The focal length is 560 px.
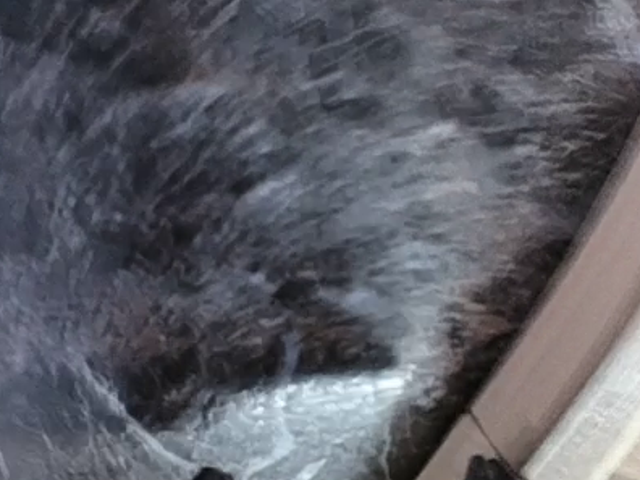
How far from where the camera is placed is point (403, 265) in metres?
0.11

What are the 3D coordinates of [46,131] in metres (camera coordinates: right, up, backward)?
(-0.050, 0.019, -0.090)

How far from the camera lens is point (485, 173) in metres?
0.11

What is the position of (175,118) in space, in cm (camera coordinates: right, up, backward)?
(-2.6, 2.1, -9.4)

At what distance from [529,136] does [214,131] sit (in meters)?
0.06

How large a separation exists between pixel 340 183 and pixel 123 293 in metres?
0.05

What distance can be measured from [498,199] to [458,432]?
54 mm

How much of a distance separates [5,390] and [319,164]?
0.268 ft

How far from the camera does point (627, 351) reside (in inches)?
3.56

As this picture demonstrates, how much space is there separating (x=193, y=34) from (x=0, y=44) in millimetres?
36

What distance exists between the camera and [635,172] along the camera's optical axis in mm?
105

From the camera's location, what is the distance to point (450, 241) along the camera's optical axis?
0.361 ft

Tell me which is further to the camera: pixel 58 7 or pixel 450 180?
pixel 450 180

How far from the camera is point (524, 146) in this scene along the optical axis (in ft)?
0.35

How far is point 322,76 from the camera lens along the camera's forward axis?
0.10m

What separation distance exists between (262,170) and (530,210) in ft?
0.19

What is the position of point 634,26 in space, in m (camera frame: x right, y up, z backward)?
(0.071, 0.047, -0.104)

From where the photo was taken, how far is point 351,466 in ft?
0.40

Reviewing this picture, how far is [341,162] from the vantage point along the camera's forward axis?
0.333 feet
